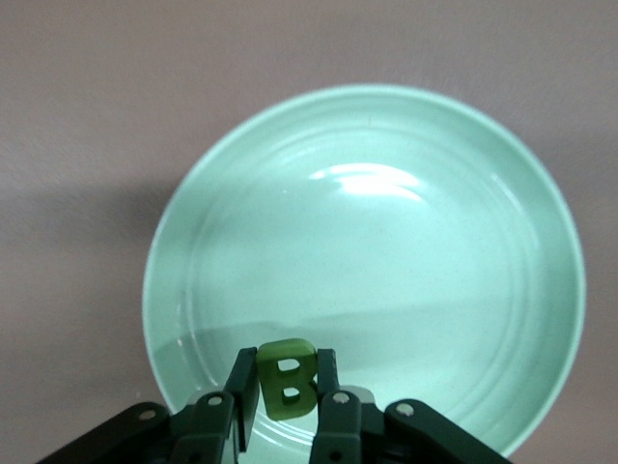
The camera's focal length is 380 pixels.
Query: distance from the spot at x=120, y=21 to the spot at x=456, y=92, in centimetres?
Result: 16.0 centimetres
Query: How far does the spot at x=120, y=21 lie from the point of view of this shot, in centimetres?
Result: 17.0 centimetres
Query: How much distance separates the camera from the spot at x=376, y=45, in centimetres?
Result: 17.4 centimetres
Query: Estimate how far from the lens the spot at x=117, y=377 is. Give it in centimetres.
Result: 19.3 centimetres
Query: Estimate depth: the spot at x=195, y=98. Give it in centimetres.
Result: 17.5 centimetres
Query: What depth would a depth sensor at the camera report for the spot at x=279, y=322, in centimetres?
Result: 18.7 centimetres
